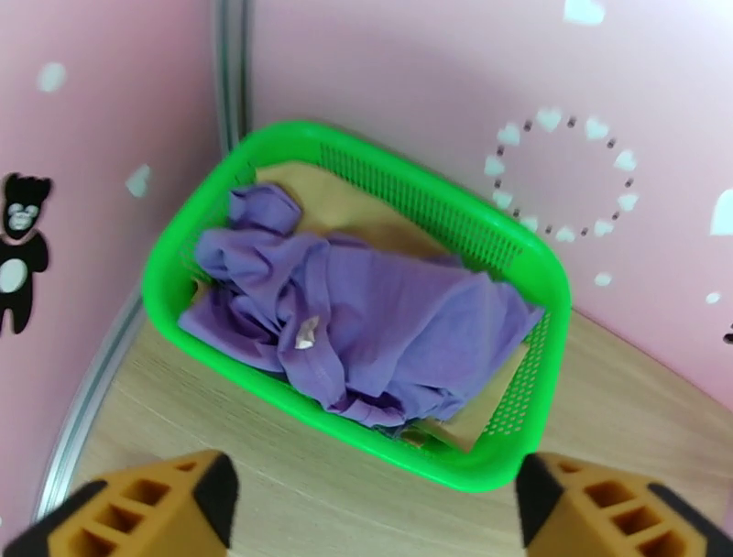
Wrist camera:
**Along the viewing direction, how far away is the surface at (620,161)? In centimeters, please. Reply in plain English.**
Measured from the camera, the surface at (620,161) is 29.2 centimeters away.

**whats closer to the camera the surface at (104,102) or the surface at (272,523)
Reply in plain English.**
Comparing the surface at (104,102) with the surface at (272,523), the nearer to the camera is the surface at (104,102).

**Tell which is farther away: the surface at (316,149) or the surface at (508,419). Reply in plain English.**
Comparing how far the surface at (316,149) and the surface at (508,419) are from the camera, the farther is the surface at (316,149).

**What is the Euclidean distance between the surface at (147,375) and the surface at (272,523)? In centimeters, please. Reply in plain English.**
The vector from the surface at (147,375) to the surface at (272,523) has a length of 19.3 centimeters.

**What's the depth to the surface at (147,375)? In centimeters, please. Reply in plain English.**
The depth of the surface at (147,375) is 33.4 centimeters.

